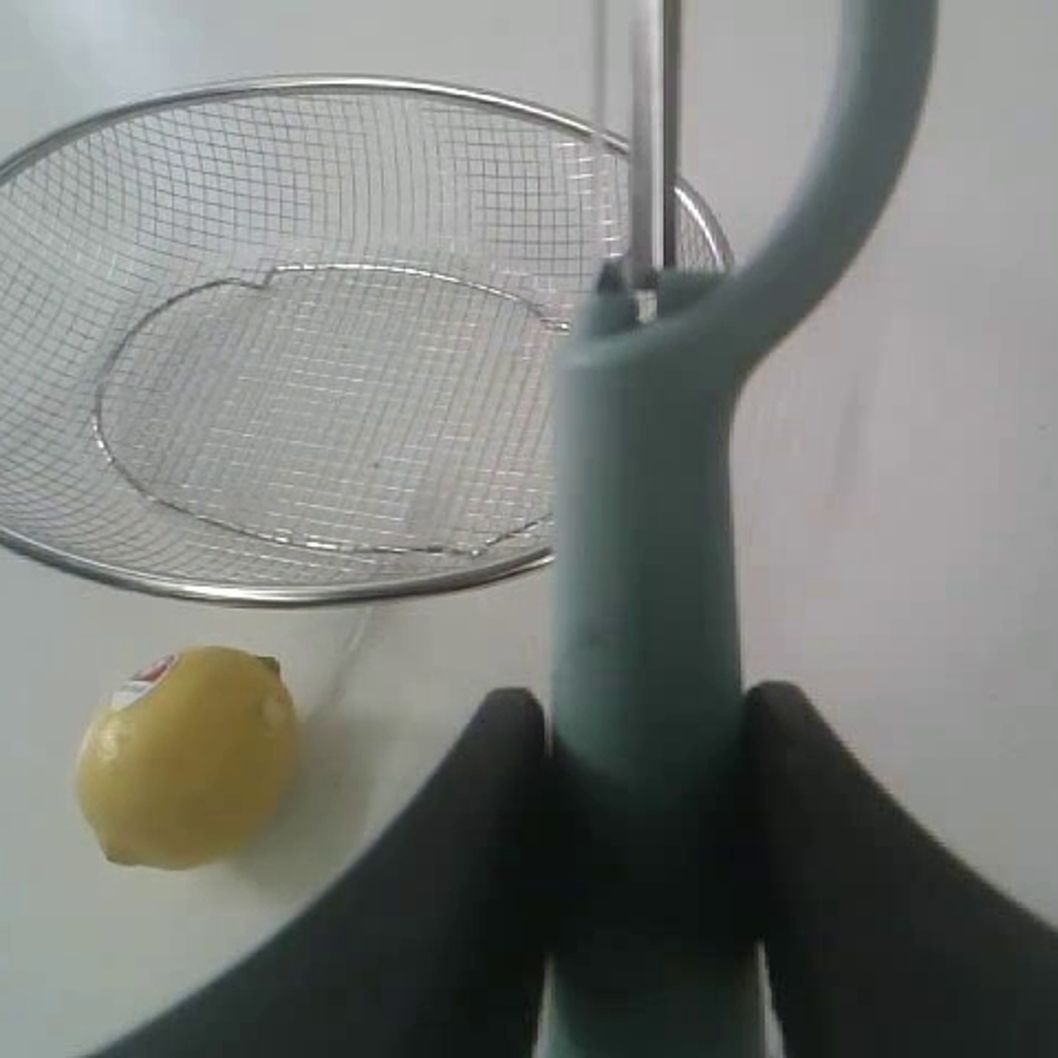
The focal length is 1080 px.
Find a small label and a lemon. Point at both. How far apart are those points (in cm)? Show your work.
Small label: at (150, 677), depth ≈ 31.5 cm
Lemon: at (190, 750), depth ≈ 30.6 cm
Gap across the image ≈ 2.4 cm
Depth gap = 31.5 − 30.6 = 0.9 cm
Distance = √(gap across the image² + depth gap²) = √(2.4² + 0.9²) = 2.6 cm
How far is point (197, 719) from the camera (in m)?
0.31
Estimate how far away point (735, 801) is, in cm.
10.5
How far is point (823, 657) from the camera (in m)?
0.35
